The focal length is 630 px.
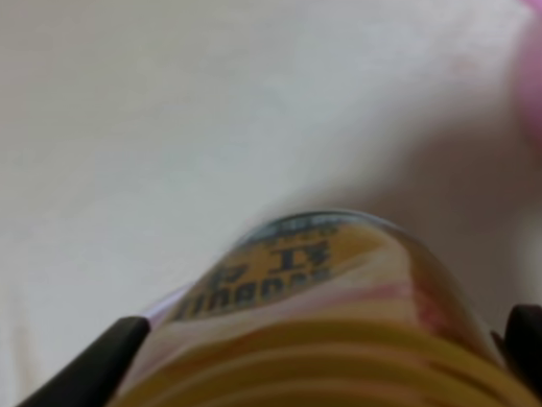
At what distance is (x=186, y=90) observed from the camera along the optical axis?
24.1 centimetres

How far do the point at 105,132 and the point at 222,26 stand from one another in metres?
0.059

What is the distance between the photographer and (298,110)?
23.8cm

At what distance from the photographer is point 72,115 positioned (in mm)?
245

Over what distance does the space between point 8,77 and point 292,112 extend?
108 mm

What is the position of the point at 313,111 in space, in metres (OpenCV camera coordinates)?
(0.016, -0.035, 0.237)

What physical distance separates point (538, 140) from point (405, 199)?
2.07 inches

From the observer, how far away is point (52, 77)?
0.805 ft

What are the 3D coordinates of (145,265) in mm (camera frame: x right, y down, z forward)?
(-47, 23, 243)

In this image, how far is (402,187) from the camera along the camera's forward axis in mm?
234

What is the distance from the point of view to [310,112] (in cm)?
23.7

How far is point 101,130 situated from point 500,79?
5.90 inches

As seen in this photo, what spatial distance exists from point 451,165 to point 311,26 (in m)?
0.073

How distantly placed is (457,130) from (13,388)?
0.192 m

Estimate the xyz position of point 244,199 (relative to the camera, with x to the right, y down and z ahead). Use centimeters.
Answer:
(-1.0, -0.1, 23.9)

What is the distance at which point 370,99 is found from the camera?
0.235m

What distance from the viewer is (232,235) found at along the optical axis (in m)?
0.240

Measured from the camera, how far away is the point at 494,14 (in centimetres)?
23.1
